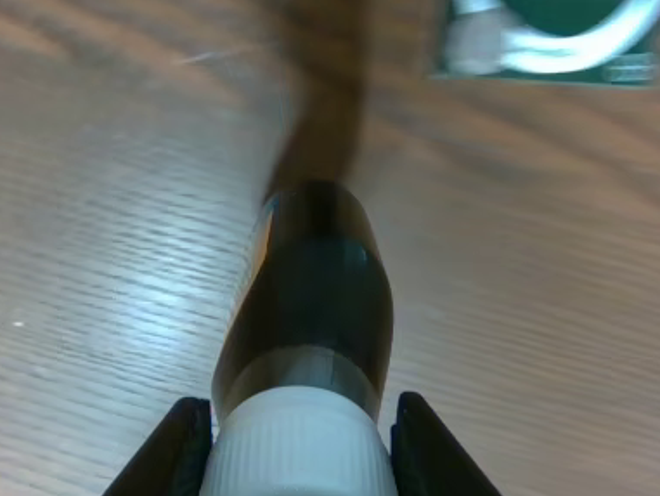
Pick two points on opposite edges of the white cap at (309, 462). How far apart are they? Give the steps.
Physical span: about 2.5 cm
Endpoints: (208, 462), (388, 462)
Span in the image = 388 - 208 = 180 px
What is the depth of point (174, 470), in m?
0.072
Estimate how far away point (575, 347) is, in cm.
22.0
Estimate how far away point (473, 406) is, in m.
0.228
